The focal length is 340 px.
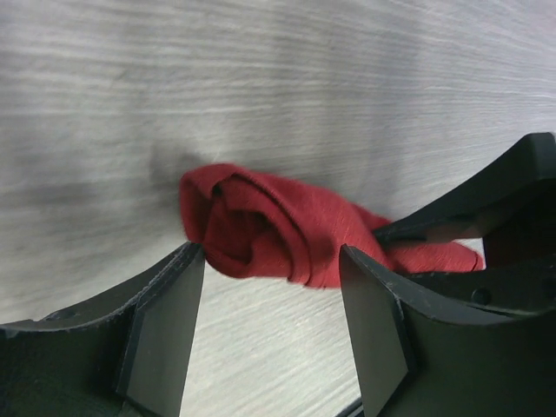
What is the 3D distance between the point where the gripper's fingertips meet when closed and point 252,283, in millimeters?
60

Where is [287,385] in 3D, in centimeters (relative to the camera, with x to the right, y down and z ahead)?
(0.6, 12.7, 24.7)

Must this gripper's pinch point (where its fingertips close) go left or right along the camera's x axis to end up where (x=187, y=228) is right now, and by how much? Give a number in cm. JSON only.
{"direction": "left", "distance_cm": 3.9}

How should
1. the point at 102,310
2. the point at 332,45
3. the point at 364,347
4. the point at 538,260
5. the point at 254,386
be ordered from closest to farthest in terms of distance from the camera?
the point at 102,310 → the point at 364,347 → the point at 538,260 → the point at 332,45 → the point at 254,386

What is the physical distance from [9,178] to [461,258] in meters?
0.254

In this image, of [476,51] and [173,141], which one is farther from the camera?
[476,51]

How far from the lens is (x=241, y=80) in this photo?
167mm

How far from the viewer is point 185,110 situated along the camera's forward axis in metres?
0.153

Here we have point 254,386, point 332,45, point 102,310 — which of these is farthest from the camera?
point 254,386

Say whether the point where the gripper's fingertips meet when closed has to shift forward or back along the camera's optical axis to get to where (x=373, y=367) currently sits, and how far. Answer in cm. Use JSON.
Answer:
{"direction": "back", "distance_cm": 5.0}

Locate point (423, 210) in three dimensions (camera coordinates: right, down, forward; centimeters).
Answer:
(8.2, 0.0, 19.3)

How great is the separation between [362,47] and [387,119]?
0.056 metres

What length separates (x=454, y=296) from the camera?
16.6 cm

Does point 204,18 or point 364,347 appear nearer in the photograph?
point 364,347

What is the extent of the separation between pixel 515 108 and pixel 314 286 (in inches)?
14.88

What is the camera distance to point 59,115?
0.406 ft

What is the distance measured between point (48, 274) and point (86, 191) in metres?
0.036

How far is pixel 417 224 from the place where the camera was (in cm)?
19.3

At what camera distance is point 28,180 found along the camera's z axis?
0.402 ft

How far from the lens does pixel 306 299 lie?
237 millimetres

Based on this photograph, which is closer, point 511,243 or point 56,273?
point 56,273

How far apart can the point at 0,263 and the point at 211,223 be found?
0.078m

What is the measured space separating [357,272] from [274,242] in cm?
4.3

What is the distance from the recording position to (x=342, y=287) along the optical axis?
14.3 centimetres

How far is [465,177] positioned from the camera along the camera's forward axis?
0.350 m

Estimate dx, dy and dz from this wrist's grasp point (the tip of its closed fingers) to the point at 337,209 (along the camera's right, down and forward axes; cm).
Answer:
(3.3, -1.9, 2.3)

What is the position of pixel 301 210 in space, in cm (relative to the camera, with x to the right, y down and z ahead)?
(1.1, 0.0, 15.6)
